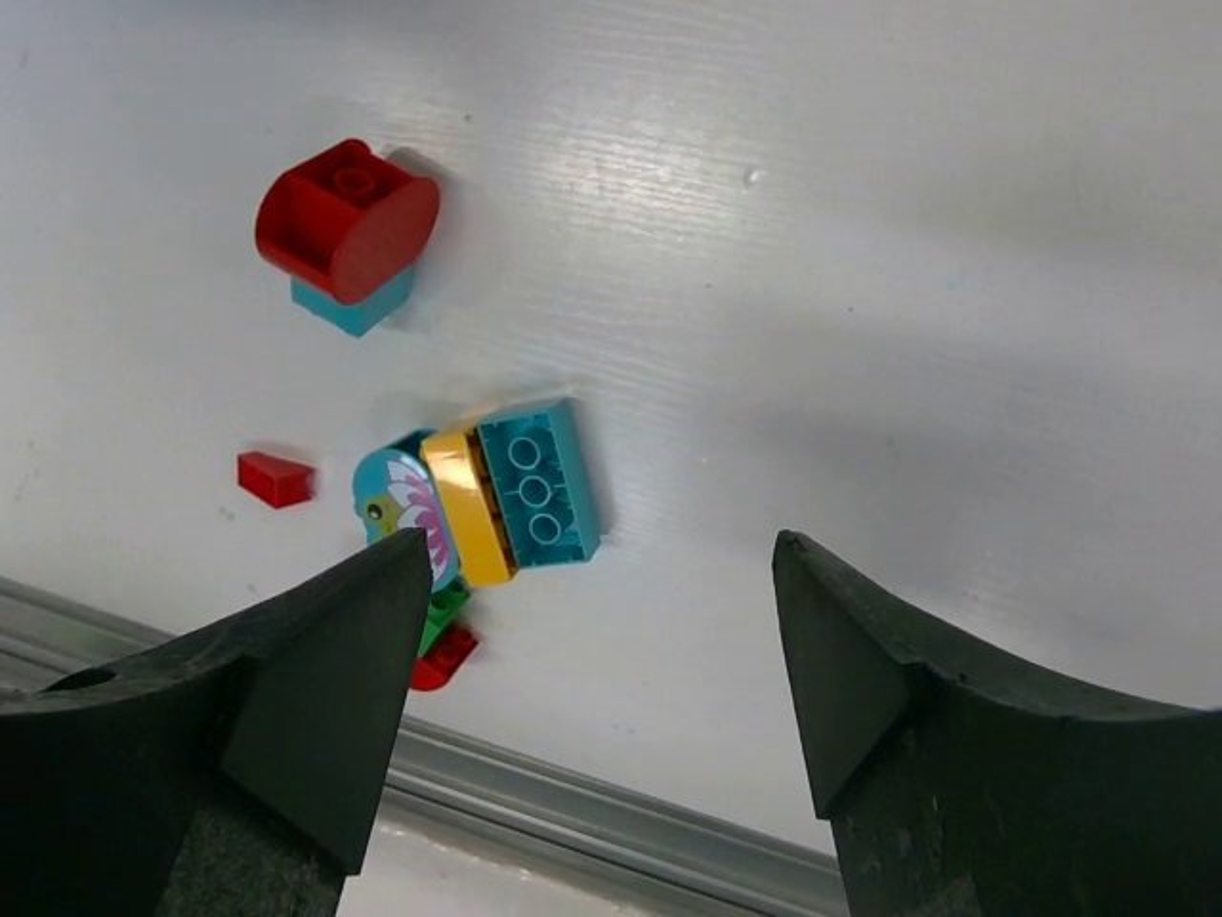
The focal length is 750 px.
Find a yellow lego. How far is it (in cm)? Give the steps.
Pixel: (451, 453)
Edges: (445, 431), (490, 585)
Size in pixels = sqrt((490 - 445)^2 + (585 - 431)^2) = 160 px
True size: about 6.5 cm
Depth = focal length * true size / size in pixels = 750 * 6.5 / 160 = 30.5 cm
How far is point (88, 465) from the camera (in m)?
0.377
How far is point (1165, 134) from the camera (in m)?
0.230
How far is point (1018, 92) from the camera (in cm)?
23.6
